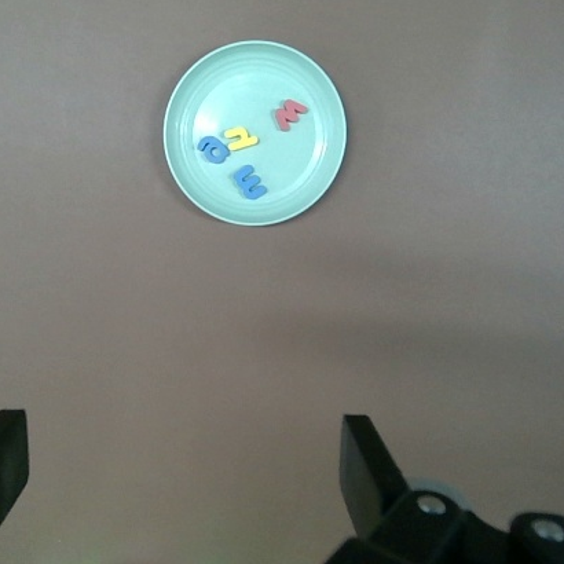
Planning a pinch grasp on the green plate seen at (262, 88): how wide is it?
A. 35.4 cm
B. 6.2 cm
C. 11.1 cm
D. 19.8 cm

D

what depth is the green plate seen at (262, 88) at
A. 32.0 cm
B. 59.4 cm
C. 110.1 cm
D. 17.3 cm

B

